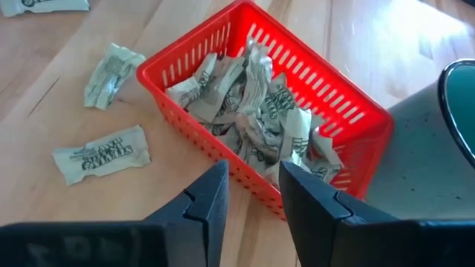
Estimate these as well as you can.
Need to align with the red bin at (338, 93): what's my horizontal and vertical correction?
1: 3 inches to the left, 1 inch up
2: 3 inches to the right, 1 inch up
2
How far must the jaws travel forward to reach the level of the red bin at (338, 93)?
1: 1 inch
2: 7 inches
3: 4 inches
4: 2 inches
3
